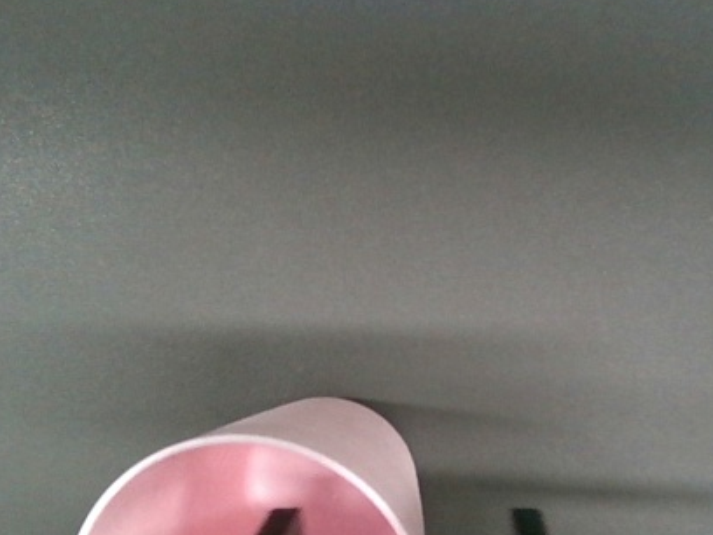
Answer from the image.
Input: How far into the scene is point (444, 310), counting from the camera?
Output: Roughly 211 mm
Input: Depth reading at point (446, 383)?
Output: Roughly 211 mm
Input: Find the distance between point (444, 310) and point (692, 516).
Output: Roughly 103 mm
